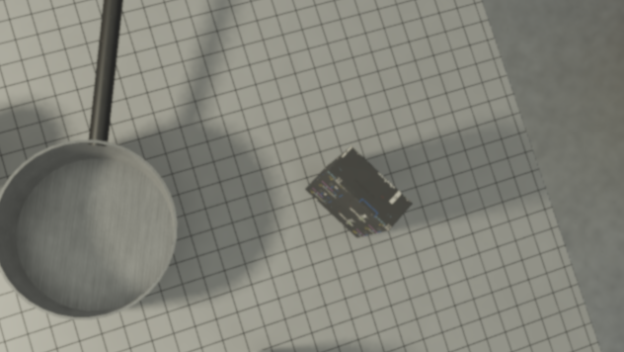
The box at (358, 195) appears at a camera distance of 93.1 centimeters.
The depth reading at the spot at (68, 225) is 105.6 centimeters.
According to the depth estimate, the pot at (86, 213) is 106.1 centimeters from the camera.
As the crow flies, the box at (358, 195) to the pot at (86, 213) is 35.6 centimeters.
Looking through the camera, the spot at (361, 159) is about 93.6 centimeters away.
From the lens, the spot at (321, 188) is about 102.2 centimeters away.
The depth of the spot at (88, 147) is 99.5 centimeters.
